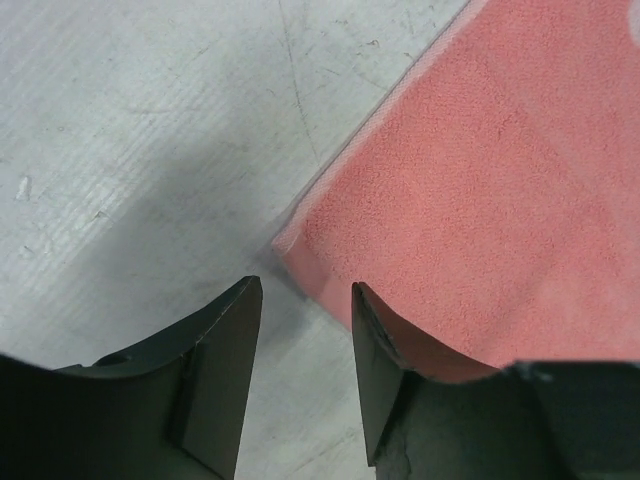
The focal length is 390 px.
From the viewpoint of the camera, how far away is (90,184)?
0.460 feet

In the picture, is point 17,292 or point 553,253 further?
point 553,253

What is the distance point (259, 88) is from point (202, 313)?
9.2 cm

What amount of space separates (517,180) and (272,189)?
0.411 ft

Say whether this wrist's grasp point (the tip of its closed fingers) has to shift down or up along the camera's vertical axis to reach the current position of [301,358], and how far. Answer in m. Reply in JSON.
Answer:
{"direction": "down", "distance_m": 0.034}

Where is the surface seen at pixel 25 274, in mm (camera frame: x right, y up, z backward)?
(-105, -11, -139)

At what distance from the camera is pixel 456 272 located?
19.6 centimetres

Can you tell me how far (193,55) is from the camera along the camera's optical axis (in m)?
0.143

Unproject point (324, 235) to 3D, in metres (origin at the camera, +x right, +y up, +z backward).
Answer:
(0.003, 0.004, -0.171)

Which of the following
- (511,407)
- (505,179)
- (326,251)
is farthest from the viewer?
(505,179)

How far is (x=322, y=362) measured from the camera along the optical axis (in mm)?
181

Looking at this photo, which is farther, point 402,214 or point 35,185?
point 402,214

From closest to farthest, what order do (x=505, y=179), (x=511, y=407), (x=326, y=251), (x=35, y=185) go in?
(x=511, y=407) < (x=35, y=185) < (x=326, y=251) < (x=505, y=179)

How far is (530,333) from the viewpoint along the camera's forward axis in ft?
0.718

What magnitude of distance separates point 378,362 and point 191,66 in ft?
0.403

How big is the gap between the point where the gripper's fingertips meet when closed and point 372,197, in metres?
0.054

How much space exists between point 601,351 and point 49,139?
0.306 metres

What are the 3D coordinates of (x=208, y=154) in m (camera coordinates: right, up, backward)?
(-0.042, 0.035, -0.151)

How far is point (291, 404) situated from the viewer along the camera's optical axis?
0.592 ft

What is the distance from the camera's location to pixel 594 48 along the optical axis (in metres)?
0.198

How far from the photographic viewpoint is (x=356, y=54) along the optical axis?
0.162 m

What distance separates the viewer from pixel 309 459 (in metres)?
0.188

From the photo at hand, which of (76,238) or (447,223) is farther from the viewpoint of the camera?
(447,223)

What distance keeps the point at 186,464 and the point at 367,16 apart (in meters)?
0.167

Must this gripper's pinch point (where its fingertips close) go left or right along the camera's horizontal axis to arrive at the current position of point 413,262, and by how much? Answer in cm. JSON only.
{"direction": "right", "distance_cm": 5.0}

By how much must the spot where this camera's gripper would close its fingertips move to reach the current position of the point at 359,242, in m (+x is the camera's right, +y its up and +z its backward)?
(0.024, 0.018, -0.027)

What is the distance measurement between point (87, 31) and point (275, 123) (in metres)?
0.071
